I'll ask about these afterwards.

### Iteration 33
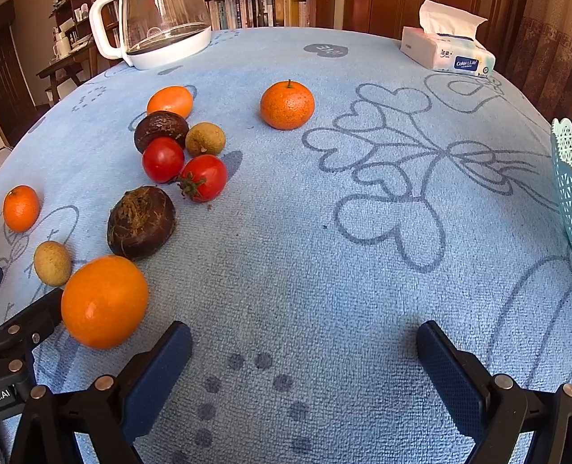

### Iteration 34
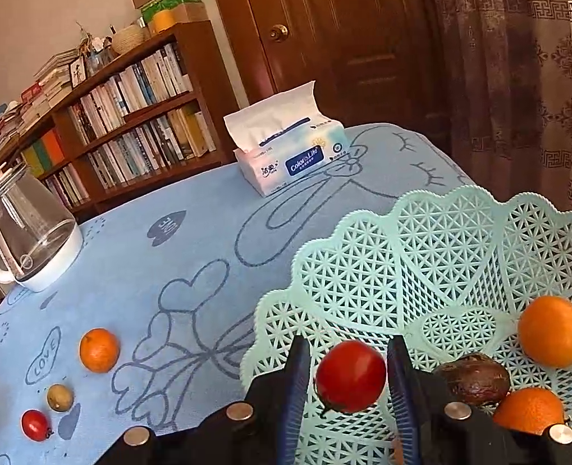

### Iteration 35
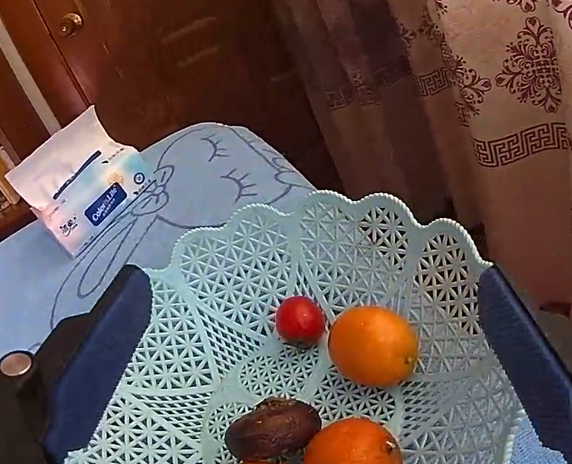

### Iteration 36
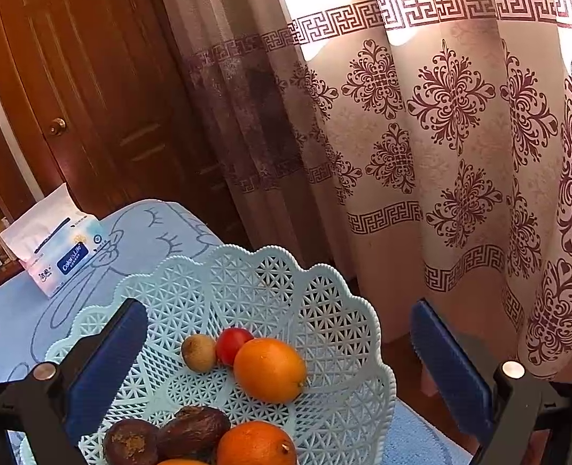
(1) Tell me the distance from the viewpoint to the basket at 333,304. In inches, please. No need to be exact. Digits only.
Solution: 7
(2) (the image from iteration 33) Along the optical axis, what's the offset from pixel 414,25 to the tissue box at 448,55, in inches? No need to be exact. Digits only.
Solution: -24
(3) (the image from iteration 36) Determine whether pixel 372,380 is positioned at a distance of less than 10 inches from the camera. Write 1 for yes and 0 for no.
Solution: 1
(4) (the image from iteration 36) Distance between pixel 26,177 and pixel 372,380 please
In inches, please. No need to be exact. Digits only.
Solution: 58
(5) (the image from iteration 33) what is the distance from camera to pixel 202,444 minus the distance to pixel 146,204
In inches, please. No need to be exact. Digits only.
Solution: -2
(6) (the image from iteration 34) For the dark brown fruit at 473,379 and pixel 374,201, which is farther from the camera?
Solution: pixel 374,201
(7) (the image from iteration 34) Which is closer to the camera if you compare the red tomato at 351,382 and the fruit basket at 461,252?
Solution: red tomato
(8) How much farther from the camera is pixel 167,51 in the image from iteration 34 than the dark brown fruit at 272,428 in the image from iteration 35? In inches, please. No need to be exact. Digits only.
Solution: 38
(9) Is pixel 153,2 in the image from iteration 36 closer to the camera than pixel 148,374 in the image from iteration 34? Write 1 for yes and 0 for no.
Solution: 0
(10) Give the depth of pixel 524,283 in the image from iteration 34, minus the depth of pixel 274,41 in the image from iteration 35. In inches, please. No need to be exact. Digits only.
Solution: -43
